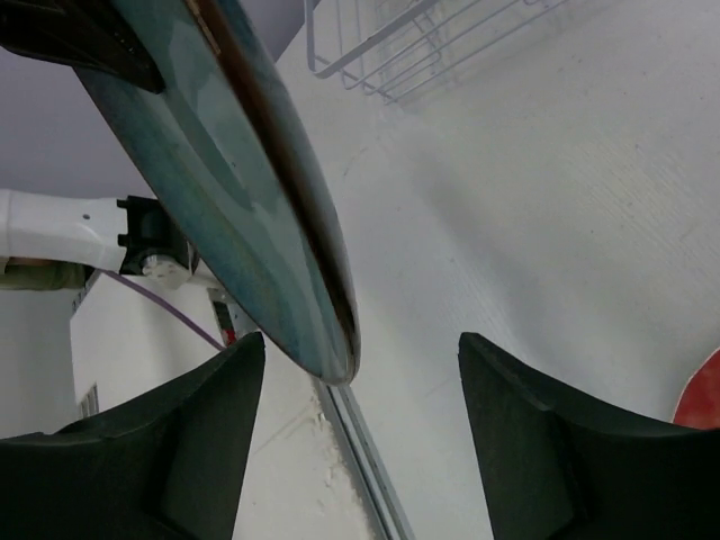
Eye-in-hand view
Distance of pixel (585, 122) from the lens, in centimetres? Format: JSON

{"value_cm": 34.7}

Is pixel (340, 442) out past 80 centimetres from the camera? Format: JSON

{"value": false}

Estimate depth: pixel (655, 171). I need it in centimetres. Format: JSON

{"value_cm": 30.9}

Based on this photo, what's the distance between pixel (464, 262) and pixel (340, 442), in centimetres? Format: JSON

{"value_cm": 21.6}

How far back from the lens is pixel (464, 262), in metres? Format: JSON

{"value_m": 0.394}

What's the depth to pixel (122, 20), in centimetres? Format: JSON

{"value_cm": 16.0}

